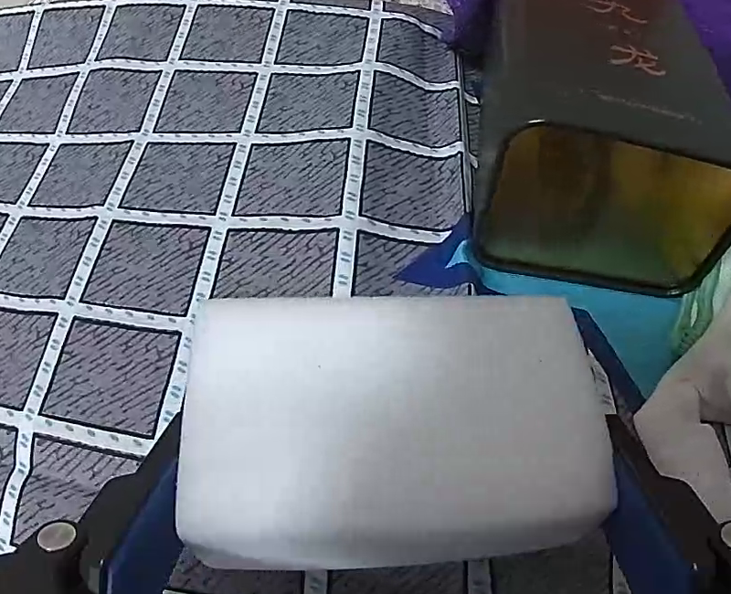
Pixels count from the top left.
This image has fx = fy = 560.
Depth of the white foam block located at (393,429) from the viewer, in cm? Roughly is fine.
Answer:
Close to 10 cm.
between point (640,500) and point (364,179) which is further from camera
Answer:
That would be point (364,179).
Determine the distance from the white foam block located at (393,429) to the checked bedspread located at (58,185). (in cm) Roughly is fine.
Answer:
About 17 cm.
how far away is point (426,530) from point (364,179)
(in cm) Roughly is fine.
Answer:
13 cm
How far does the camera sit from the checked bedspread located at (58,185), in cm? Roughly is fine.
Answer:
19 cm.
